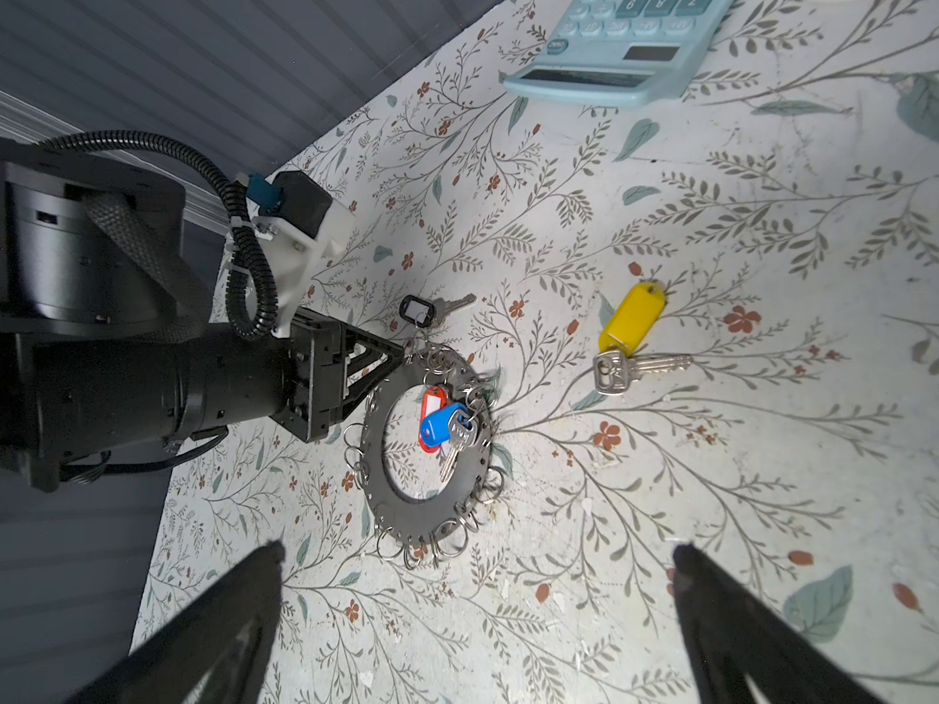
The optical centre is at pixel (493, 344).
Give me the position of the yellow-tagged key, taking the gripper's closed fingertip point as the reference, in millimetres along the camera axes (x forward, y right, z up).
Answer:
(138, 94, 66)
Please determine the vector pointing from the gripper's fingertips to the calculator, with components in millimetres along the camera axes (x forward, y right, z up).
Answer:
(161, 94, 225)
